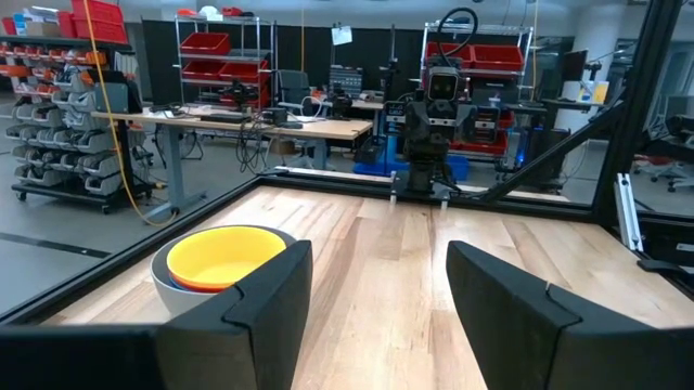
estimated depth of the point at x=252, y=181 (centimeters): 79
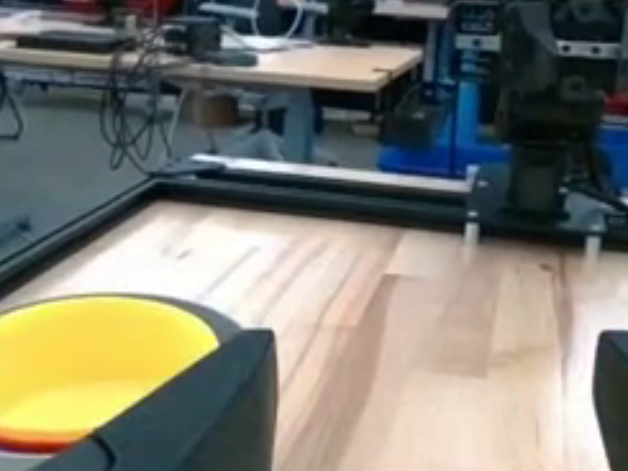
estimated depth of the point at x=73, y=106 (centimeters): 431
